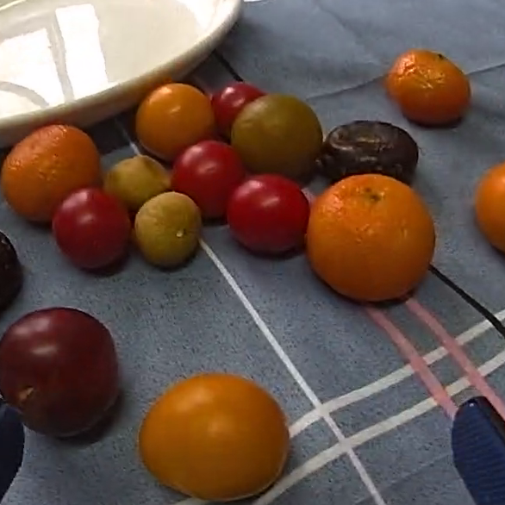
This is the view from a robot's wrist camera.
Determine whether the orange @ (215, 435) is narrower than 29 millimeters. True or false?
false
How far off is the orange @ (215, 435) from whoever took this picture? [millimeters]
around 126 millimeters
